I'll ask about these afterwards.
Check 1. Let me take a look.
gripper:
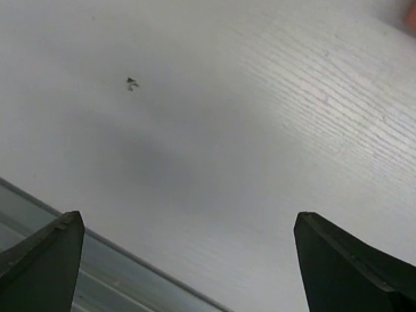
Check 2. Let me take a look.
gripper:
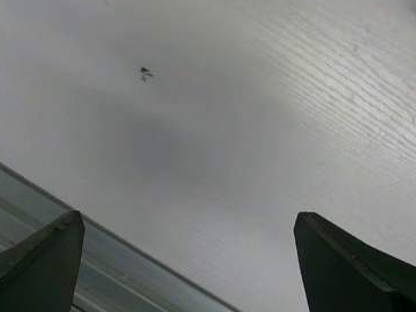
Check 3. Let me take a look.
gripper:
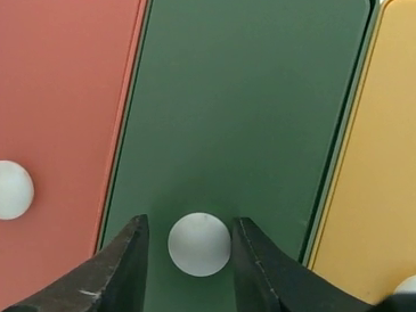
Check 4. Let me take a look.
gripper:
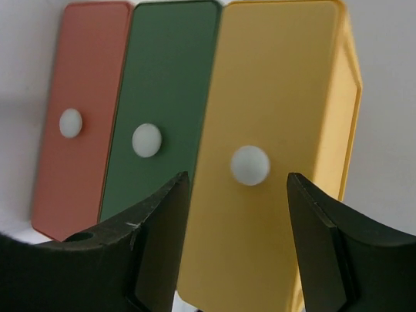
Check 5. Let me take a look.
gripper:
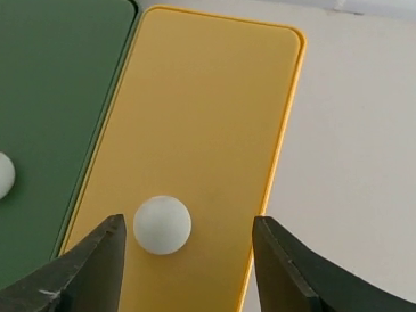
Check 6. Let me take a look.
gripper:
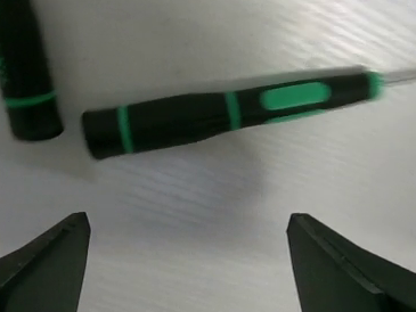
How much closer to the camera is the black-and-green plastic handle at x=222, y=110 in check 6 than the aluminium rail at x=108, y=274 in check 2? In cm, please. 19.7 centimeters
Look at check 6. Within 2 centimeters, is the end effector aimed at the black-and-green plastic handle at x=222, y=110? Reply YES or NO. NO
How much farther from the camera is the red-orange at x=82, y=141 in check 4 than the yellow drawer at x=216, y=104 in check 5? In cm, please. 4.5 centimeters
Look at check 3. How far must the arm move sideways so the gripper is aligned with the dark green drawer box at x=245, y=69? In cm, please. Right 1.9 centimeters
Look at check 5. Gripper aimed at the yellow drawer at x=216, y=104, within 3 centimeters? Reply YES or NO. YES
